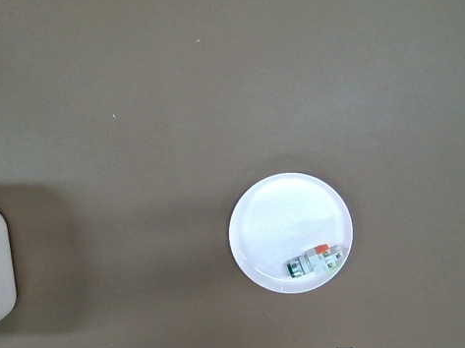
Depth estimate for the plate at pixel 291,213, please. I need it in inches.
about 22.8 inches
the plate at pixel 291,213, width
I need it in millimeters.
about 185 millimeters
